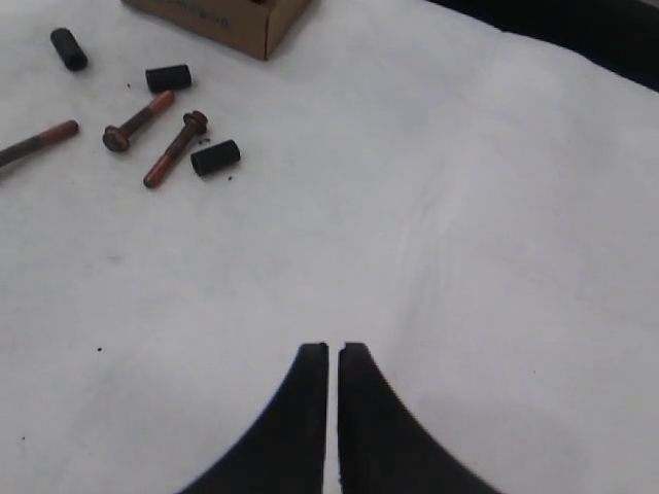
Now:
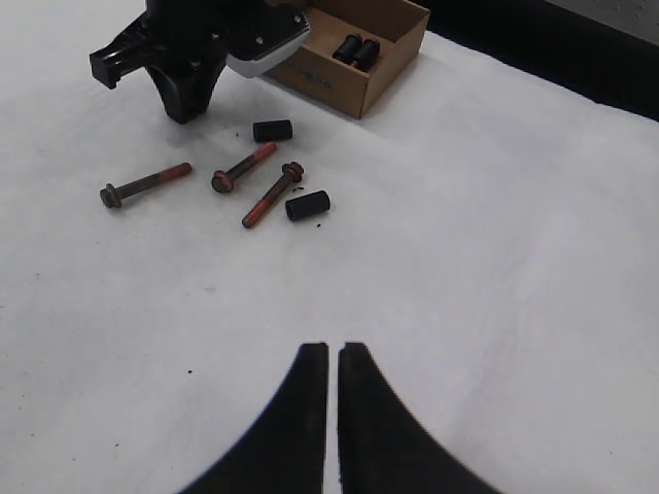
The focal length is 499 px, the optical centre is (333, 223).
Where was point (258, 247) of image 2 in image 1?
[165, 208]
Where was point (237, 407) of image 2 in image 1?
[157, 378]
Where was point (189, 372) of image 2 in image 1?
[99, 349]
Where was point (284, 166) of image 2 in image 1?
[185, 116]
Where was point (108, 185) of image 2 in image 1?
out of view
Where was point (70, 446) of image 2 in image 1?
out of view
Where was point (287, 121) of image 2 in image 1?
[184, 67]
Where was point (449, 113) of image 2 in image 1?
[359, 50]
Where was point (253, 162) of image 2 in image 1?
[150, 114]
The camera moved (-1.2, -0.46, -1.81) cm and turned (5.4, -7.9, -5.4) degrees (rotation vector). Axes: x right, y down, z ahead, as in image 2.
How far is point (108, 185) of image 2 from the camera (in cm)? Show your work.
Same point in image 1: out of view, so can't triangulate
Depth ≈ 40.5 cm
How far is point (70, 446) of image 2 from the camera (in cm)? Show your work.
Same point in image 1: out of view, so can't triangulate
Depth ≈ 30.2 cm
